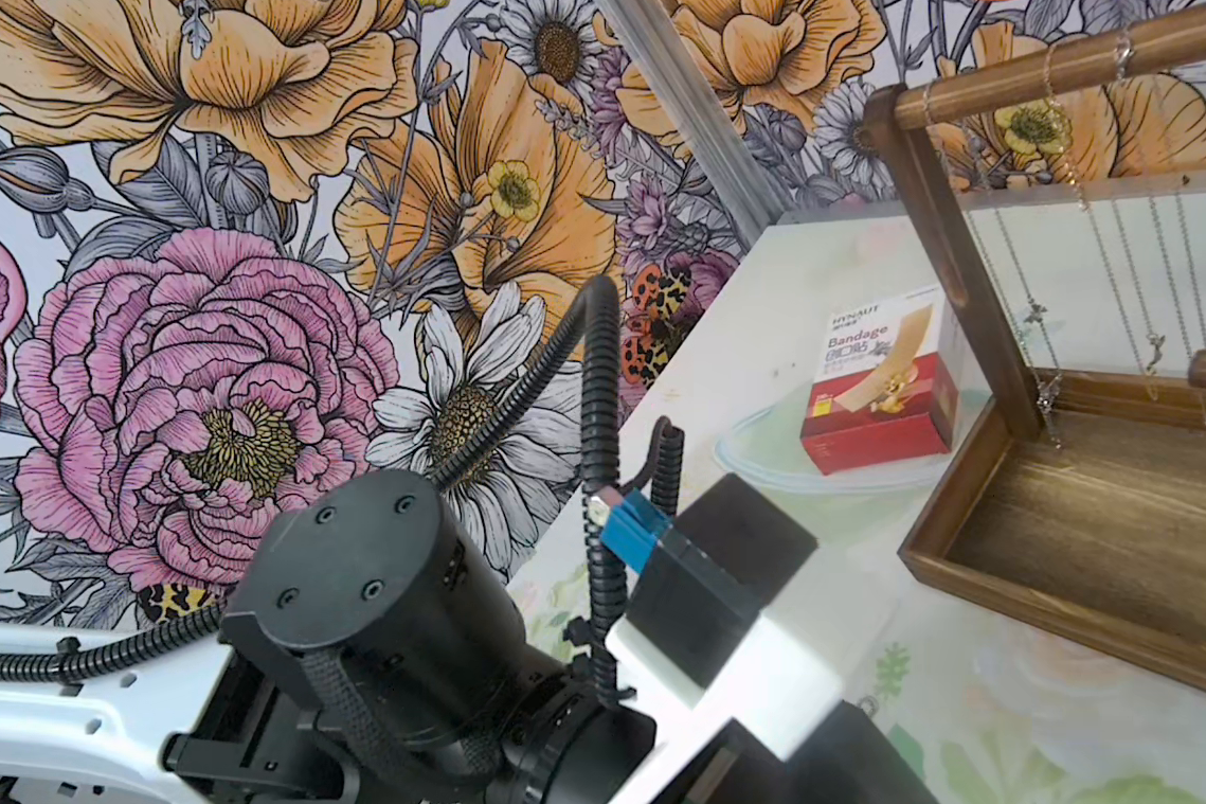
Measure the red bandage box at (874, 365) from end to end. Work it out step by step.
True size ≈ 13.3 cm
Edges: (864, 305), (892, 461)
Size in the image = √((892 − 864)² + (461 − 305)²) = 158 px
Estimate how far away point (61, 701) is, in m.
0.29
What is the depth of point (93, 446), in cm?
64.0
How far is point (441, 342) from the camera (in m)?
0.78
